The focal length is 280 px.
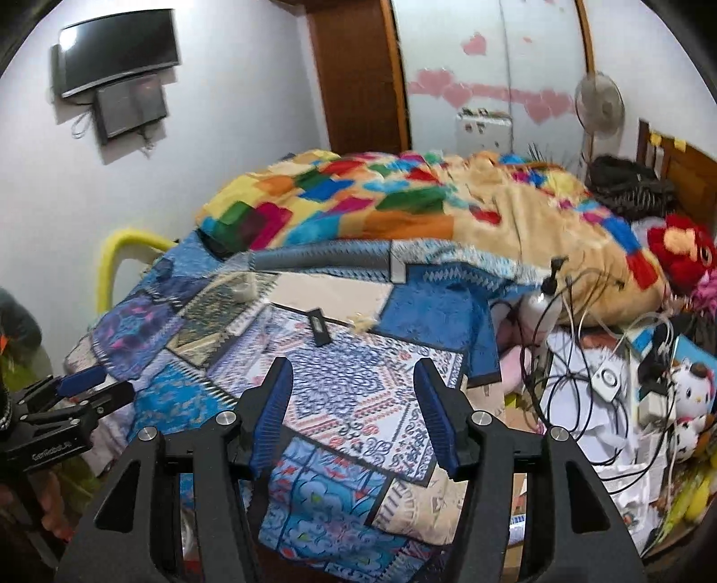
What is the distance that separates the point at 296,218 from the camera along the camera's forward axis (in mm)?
696

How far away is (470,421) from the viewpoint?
0.242ft

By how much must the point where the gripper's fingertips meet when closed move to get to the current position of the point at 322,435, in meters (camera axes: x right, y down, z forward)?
(-0.030, 0.113, 0.144)

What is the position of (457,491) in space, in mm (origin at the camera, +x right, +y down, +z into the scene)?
(105, 189, 205)

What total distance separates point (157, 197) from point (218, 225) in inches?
29.78

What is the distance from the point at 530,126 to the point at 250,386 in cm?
220.2

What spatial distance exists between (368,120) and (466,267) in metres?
2.499

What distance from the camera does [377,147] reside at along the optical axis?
2462 mm

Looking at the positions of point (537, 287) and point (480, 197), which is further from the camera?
point (480, 197)

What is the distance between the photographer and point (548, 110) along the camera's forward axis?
48.56 inches

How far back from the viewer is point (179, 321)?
466 millimetres

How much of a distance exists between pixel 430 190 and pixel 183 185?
1344 millimetres

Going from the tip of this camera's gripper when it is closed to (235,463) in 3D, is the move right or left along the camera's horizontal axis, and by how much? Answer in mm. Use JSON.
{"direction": "left", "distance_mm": 33}

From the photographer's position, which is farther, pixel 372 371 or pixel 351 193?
pixel 351 193

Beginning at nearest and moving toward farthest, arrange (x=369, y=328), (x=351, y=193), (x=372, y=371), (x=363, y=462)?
1. (x=363, y=462)
2. (x=372, y=371)
3. (x=369, y=328)
4. (x=351, y=193)

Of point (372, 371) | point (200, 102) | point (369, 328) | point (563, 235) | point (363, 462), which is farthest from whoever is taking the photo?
point (200, 102)

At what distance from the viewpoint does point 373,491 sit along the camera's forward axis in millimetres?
218

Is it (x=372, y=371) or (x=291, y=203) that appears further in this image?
(x=291, y=203)

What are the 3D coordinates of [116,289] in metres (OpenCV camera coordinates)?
(-1.077, -0.032, 0.944)

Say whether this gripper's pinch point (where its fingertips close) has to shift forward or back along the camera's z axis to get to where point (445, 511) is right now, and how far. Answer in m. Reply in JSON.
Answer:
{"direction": "forward", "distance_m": 0.062}

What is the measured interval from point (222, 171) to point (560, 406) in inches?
74.30

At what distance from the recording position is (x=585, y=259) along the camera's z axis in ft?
1.306

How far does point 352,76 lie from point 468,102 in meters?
1.239

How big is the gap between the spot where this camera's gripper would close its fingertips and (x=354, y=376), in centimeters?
20.4

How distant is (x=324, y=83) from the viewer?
2134mm

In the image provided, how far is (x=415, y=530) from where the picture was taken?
0.185 m

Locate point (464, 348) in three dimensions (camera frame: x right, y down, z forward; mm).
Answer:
(146, 65, 325)
